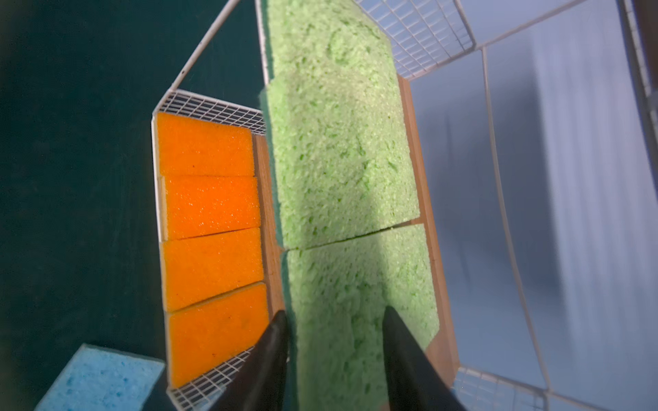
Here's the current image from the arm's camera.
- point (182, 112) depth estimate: 28 cm
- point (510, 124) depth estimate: 30 cm
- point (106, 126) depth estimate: 26 cm
